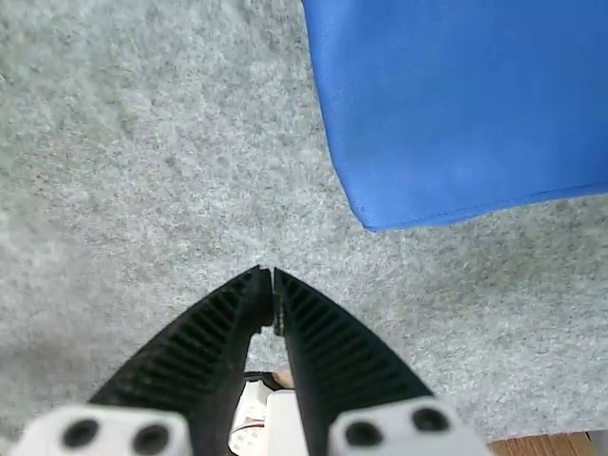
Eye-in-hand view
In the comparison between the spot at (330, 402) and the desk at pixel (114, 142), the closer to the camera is the spot at (330, 402).
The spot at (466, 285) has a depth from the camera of 0.220 m.
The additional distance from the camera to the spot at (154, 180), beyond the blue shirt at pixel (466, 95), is 0.063 m.
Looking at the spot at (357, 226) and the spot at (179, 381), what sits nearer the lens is the spot at (179, 381).
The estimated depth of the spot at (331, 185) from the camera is 0.194 m.
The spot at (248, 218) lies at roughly 0.206 m from the camera.
